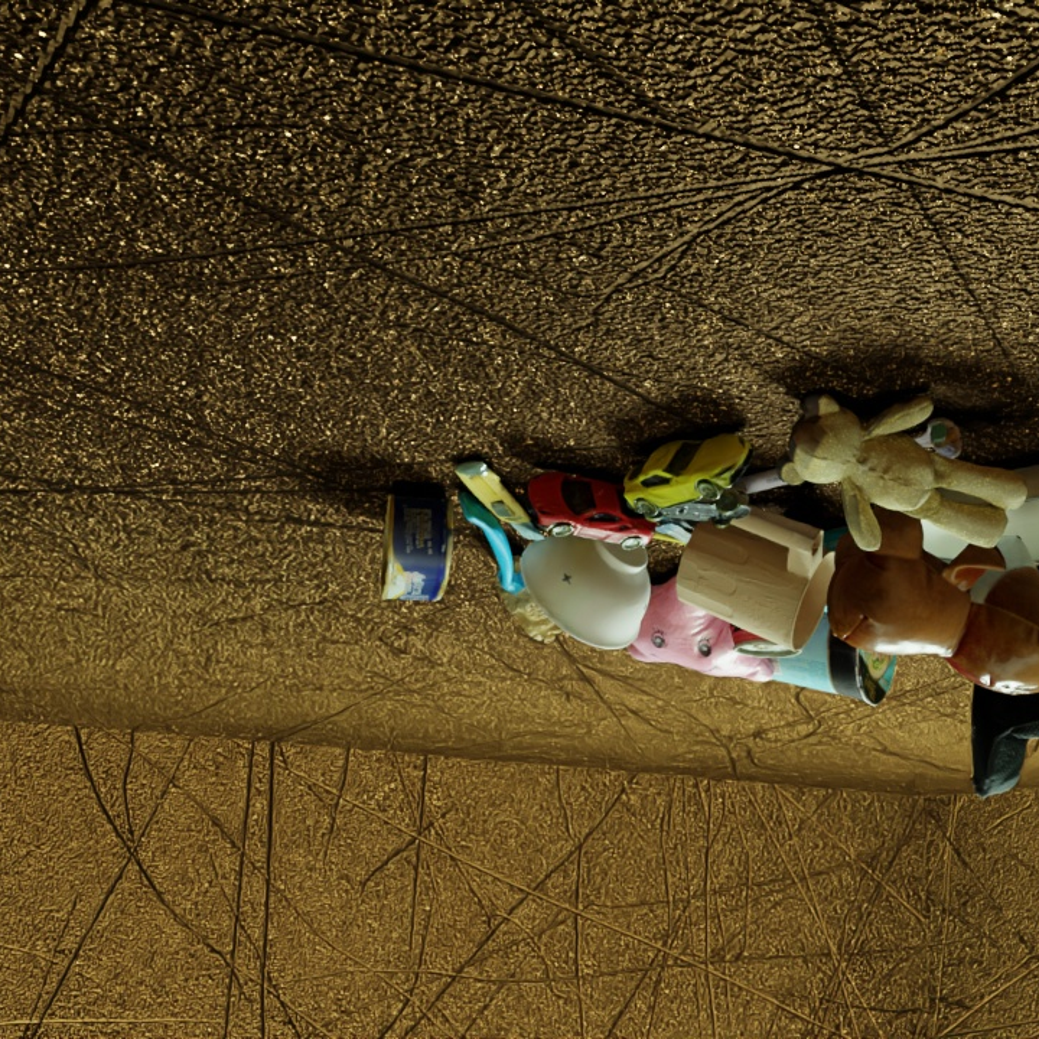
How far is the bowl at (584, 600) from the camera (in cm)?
108.9
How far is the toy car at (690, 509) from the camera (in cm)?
96.2
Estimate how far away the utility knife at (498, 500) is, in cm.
104.3
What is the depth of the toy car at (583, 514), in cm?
97.3
